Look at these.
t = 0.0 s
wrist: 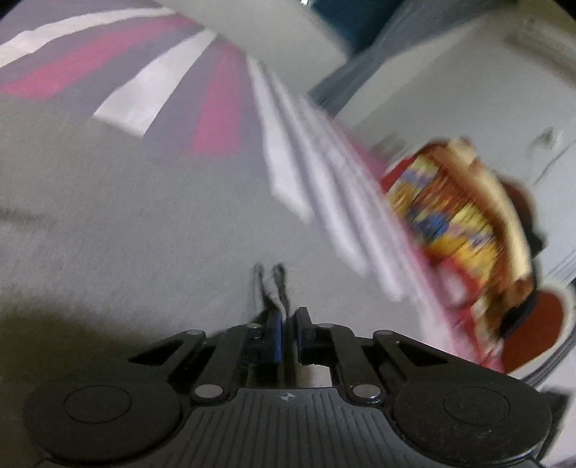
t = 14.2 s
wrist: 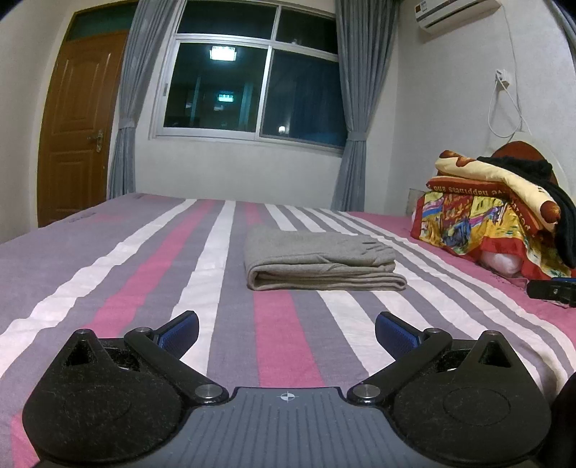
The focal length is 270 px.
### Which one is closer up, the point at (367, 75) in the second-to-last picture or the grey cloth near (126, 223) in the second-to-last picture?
the grey cloth near (126, 223) in the second-to-last picture

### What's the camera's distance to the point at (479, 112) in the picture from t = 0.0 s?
1.239 m

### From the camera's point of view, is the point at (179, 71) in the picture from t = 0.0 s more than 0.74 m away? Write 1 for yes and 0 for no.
0

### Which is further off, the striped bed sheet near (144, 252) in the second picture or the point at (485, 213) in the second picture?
the point at (485, 213) in the second picture

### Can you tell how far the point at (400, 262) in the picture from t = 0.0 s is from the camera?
0.494 m

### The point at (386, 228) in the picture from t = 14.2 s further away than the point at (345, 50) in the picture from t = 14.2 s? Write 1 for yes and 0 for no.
0

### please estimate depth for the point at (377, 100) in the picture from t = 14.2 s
2.077 m

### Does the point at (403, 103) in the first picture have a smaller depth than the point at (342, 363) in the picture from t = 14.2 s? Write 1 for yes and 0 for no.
0

